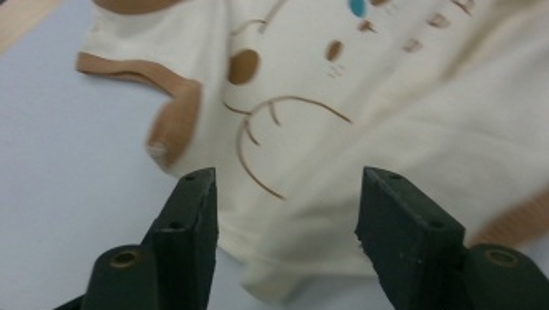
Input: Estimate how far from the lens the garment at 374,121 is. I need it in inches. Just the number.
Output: 6.9
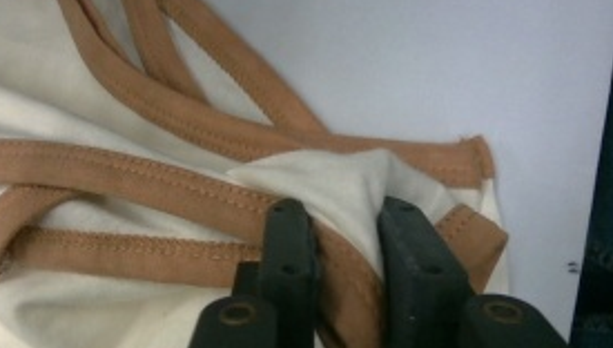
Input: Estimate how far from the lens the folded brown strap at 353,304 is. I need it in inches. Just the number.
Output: 3.5
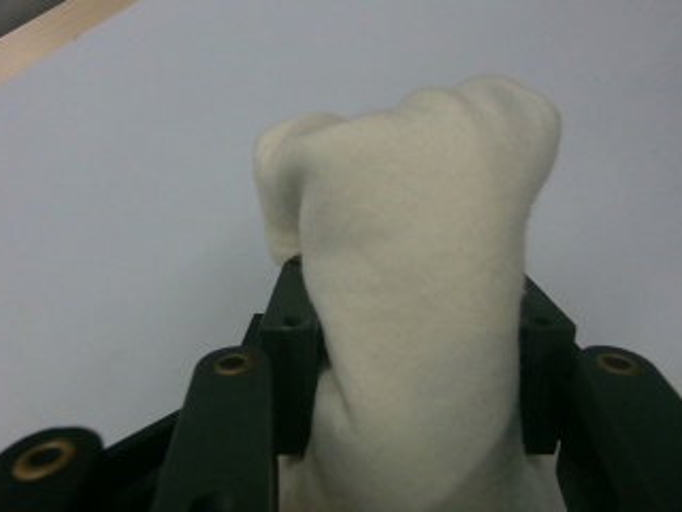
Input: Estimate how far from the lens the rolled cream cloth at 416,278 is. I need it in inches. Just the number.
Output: 2.9
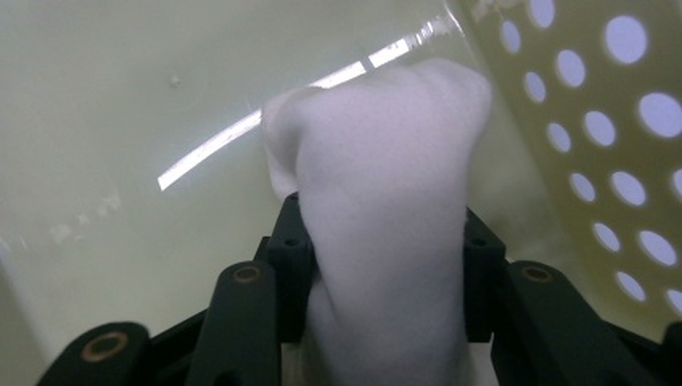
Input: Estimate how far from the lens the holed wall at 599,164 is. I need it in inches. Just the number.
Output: 3.3
